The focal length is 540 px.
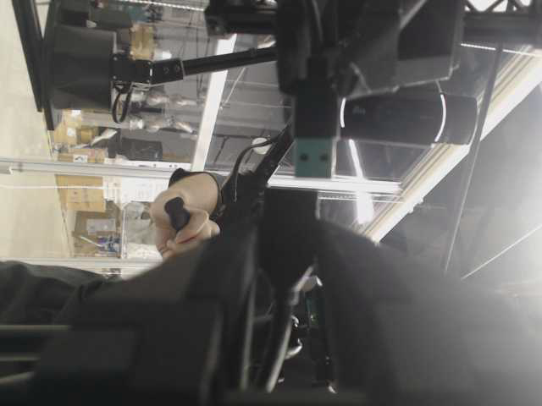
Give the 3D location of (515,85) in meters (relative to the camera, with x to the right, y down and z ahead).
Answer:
(0.880, -0.398, 1.863)

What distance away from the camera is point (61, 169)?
261.3 cm

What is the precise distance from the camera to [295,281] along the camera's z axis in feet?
0.511

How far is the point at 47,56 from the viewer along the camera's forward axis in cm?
69.9

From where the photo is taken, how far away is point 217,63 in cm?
82.6

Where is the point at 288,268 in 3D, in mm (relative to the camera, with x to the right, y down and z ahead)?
(8, 20, 156)

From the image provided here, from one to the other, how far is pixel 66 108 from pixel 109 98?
0.200ft

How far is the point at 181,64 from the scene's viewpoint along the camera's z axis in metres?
0.794

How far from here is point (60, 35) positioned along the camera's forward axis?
715mm

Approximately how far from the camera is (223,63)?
830 mm

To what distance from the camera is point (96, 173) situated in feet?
8.777

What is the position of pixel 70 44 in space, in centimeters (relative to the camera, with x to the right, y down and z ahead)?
(-25.6, -20.9, 71.8)

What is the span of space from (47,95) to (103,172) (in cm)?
203.1

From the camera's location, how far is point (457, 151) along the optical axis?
88.27 inches
